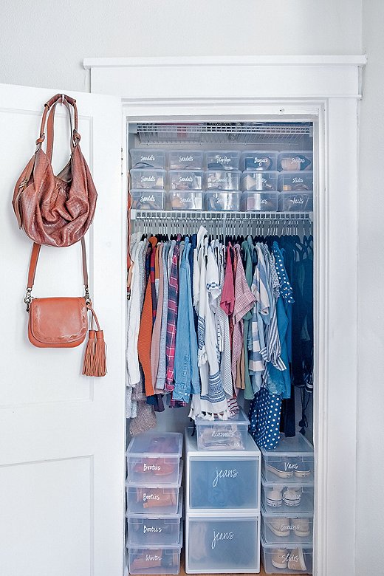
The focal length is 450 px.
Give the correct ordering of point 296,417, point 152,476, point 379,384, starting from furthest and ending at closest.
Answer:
point 296,417
point 152,476
point 379,384

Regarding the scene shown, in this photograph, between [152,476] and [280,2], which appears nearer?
[280,2]

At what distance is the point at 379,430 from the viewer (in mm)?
1539

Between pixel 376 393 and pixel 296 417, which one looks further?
pixel 296 417

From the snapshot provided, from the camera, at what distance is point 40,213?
144cm

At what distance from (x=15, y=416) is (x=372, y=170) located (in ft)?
4.97

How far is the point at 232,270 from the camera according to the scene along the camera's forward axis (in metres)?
2.26

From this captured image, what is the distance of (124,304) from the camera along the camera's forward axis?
176 cm

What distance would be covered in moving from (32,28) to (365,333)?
169 cm

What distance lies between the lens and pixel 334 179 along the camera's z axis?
172 cm

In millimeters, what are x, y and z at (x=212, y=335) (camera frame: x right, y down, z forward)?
(97, 228, 2166)

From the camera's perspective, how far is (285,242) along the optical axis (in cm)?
243

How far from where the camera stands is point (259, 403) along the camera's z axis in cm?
234

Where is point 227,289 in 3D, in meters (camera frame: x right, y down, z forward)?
(0.17, 0.01, 2.19)

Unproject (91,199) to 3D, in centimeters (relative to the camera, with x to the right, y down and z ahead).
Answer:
(-34, -30, 152)

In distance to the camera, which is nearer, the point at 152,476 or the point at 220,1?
the point at 220,1

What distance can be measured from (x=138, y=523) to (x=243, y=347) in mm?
958

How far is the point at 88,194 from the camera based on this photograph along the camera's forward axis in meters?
1.52

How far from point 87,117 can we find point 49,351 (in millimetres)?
842

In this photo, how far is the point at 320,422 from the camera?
1.75 m

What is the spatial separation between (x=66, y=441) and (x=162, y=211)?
3.86ft

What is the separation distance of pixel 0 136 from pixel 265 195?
50.8 inches

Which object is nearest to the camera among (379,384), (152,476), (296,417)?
(379,384)
